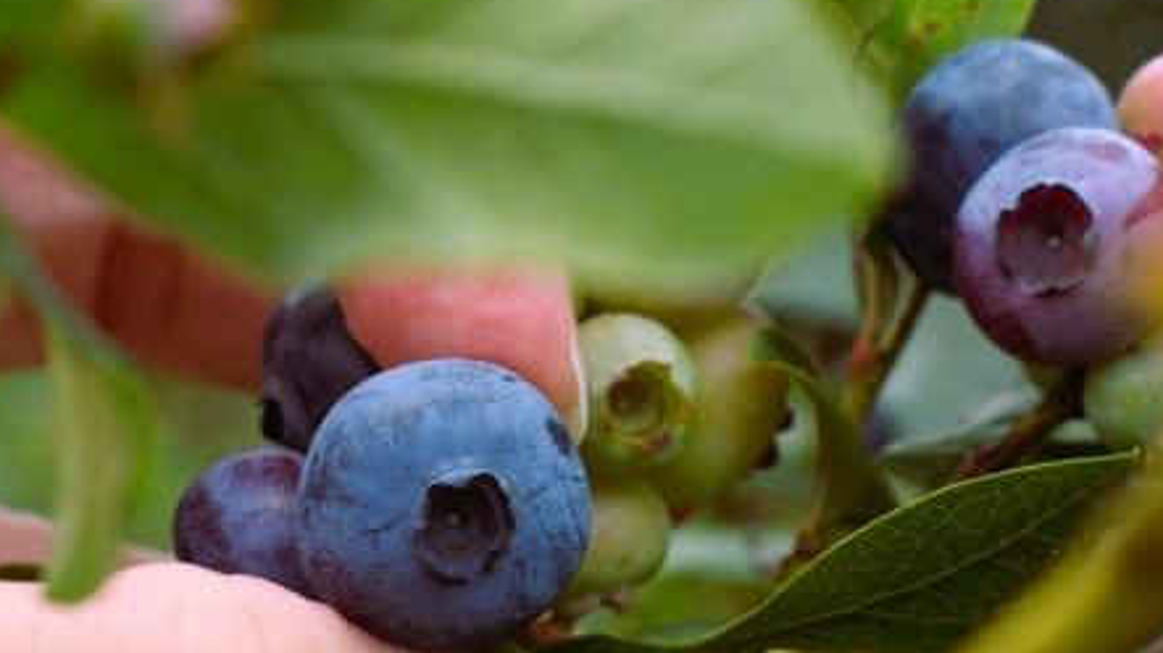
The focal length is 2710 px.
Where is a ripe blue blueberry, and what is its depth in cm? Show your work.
Location: (443, 506)
Edge pixels: (311, 585), (567, 433)
Apparent size = √((567 - 311)² + (585 - 433)²) = 298 px
Actual size ≈ 1.7 cm
Distance = focal length · actual size / apparent size = 2710 · 1.7 / 298 = 15.5 cm
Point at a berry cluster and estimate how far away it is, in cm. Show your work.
Location: (477, 470)
Edge pixels: (172, 527), (788, 417)
Apparent size = √((788 - 172)² + (527 - 417)²) = 626 px
Actual size ≈ 3.6 cm
Distance = focal length · actual size / apparent size = 2710 · 3.6 / 626 = 15.6 cm
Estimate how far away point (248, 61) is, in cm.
9.2
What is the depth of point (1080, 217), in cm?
16.0
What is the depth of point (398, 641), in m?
0.157
